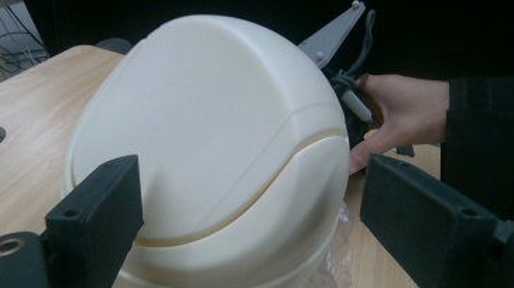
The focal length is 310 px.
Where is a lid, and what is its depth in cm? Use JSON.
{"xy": [218, 127], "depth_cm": 10.9}
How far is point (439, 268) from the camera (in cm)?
7.0
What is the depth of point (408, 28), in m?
0.76
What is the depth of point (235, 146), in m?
0.10
